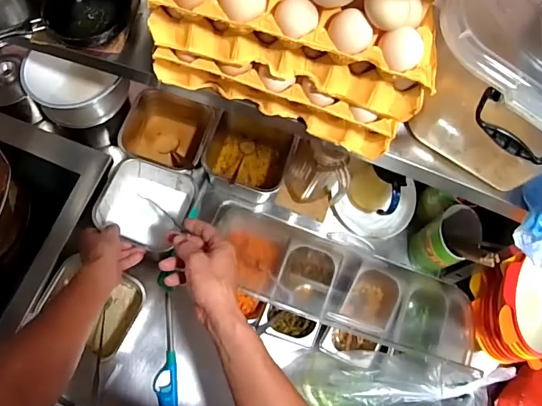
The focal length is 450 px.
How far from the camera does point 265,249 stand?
805 mm

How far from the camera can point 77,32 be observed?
0.518m

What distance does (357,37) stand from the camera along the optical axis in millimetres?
382

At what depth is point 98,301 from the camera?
0.557m

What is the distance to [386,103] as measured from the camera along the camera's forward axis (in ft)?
1.457

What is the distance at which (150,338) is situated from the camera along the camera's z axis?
2.529ft

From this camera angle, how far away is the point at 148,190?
2.560 ft

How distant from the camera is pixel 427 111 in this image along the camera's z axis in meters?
0.522

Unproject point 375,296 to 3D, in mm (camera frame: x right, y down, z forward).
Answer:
(212, 180, 851)

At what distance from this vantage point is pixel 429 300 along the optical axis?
0.825 m
